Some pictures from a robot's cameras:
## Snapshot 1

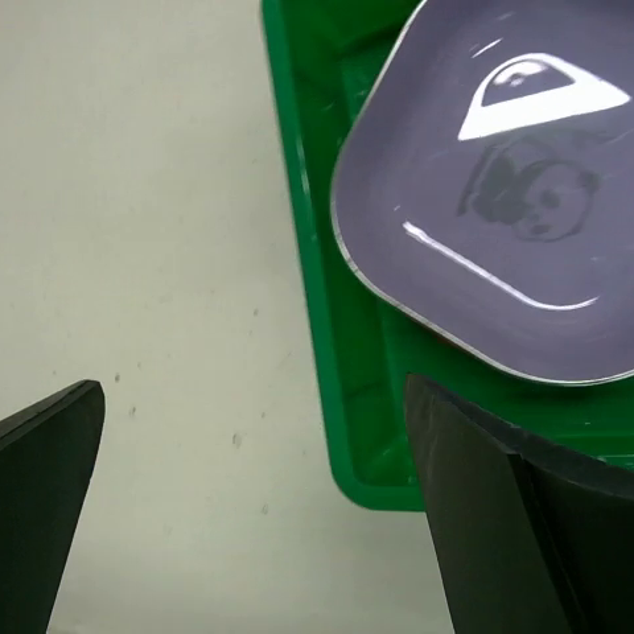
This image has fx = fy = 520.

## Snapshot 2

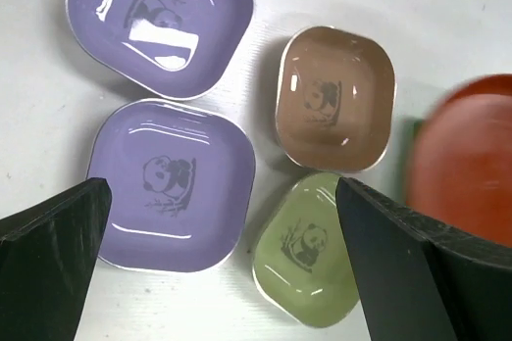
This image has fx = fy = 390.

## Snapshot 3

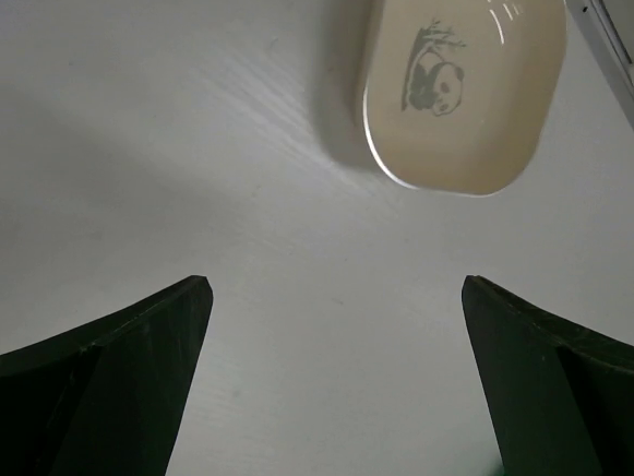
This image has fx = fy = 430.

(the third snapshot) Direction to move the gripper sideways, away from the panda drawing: left.
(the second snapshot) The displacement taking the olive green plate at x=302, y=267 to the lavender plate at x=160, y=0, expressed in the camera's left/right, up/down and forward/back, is 141 mm to the left, 266 mm up and 69 mm back.
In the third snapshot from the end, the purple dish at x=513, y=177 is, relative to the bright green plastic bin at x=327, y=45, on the right.
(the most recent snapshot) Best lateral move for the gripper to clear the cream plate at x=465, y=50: left.
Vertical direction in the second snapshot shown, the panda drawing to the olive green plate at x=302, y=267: down.
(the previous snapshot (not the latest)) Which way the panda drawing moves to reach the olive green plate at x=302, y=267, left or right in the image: right.
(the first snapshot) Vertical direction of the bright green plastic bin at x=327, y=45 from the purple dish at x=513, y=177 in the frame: up
